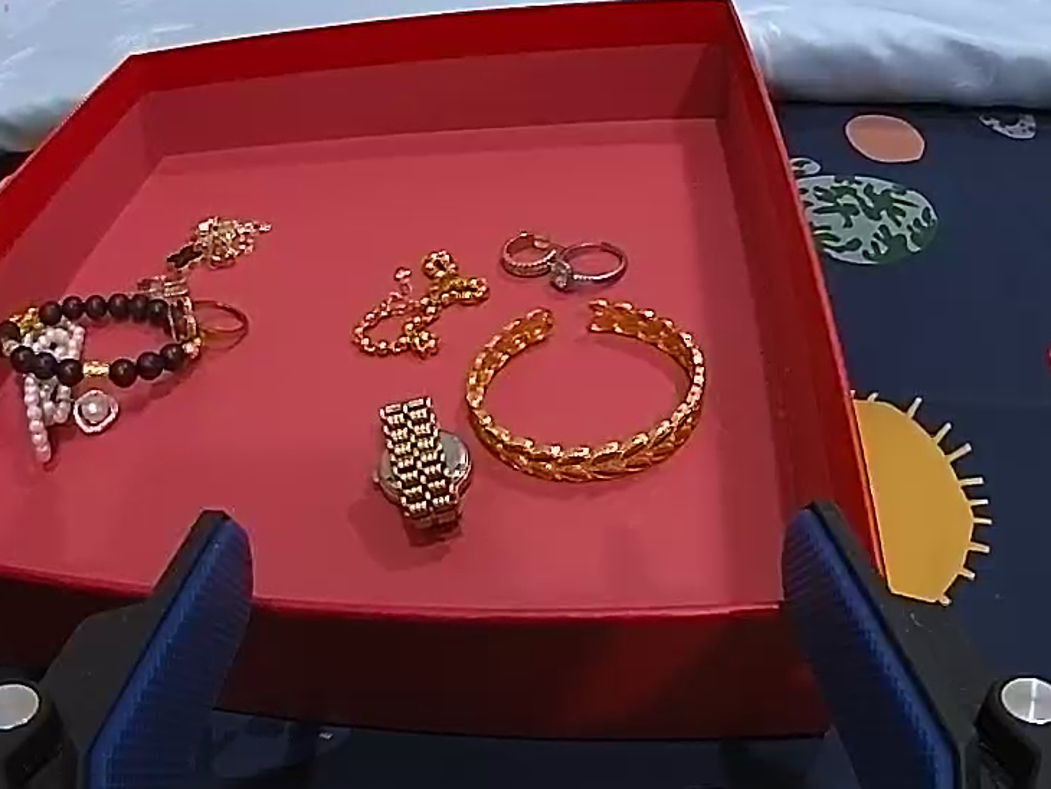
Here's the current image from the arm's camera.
Is the gold watch at 426,464 narrower than 4 centimetres or not? Answer: yep
In the photo, is the gold watch at 426,464 further right or further left than the red shallow box at 635,159? Answer: left
quick depth q: does the red shallow box at 635,159 need to go farther from the cam or closer to the cam to get to the gold watch at 426,464? Answer: closer
If the robot picked up the gold watch at 426,464, which way would it have to carry it in the image to reach the red shallow box at 635,159, down or up? Answer: up
